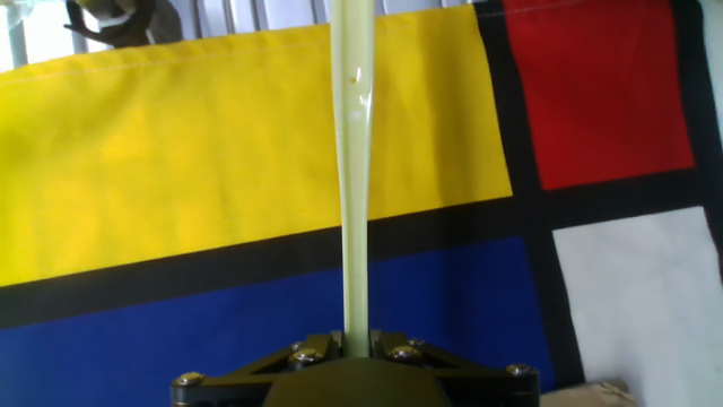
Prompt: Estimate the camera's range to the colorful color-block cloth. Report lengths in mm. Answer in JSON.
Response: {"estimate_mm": 334}

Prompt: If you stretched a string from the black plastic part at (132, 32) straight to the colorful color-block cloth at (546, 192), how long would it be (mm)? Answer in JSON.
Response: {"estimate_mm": 276}

